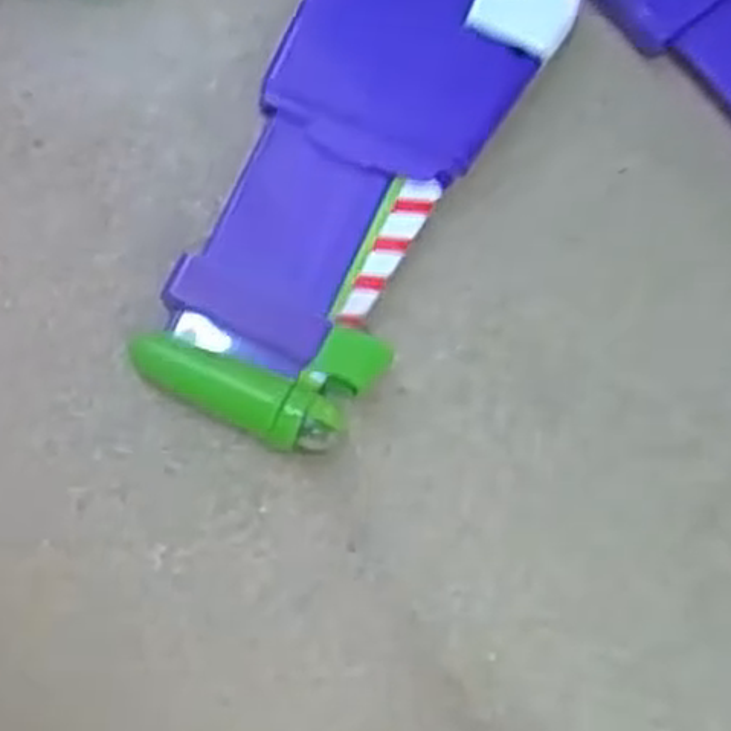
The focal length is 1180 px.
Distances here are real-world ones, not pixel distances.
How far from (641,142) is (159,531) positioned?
12.9 centimetres

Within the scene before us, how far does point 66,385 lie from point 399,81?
0.092 metres

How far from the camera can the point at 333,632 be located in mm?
223

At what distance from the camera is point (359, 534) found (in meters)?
0.228

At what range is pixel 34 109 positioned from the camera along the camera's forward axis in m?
0.249

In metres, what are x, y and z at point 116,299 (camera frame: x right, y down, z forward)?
(-0.051, -0.014, 0.239)

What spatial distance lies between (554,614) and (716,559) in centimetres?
3.3

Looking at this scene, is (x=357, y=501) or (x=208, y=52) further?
(x=208, y=52)

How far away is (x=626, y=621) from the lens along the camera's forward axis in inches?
8.97

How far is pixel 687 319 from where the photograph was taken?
245mm

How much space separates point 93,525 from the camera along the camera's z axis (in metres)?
0.226

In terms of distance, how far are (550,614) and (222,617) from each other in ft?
0.203

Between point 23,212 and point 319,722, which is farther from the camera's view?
point 23,212

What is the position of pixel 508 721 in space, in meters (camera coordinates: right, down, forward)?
(0.026, 0.065, 0.222)

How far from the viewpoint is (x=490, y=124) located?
0.245 metres

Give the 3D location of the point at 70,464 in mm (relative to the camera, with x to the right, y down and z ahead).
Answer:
(-58, 20, 229)

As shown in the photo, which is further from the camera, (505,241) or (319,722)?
(505,241)

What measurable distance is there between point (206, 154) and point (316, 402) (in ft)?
0.204

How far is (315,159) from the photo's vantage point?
239mm

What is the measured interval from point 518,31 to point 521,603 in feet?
0.379

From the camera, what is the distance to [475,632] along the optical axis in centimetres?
22.5
